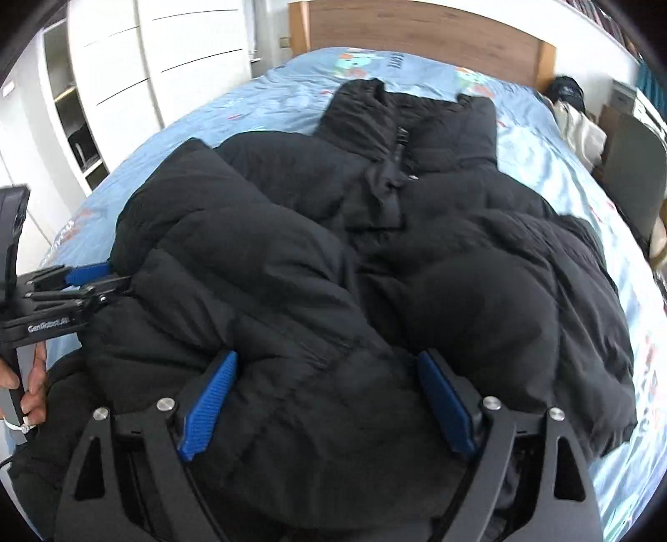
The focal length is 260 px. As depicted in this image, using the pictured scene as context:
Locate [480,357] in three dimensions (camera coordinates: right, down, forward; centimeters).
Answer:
(6.3, 3.2, 9.1)

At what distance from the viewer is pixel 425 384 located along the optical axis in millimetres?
98

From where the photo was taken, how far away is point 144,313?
119 millimetres

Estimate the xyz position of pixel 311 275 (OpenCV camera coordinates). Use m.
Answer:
(-0.009, -0.003, 0.122)

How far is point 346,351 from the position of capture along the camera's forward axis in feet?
0.35

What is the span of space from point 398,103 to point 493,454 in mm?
538

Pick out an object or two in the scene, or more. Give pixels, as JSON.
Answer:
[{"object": "wooden headboard", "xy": [417, 29]}, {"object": "black puffer jacket", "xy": [375, 259]}, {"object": "dark cap", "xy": [567, 89]}]

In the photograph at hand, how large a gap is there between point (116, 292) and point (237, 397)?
151 millimetres

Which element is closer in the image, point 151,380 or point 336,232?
point 151,380

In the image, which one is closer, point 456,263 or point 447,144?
point 456,263

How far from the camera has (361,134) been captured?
0.934ft

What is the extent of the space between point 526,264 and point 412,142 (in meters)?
0.24

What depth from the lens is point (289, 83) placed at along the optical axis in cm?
77.7

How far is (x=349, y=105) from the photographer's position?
312 mm

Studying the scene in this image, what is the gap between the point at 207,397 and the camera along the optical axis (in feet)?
0.26

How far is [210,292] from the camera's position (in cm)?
12.5

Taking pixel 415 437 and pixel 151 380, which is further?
pixel 151 380

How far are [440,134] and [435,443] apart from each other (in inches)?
12.59
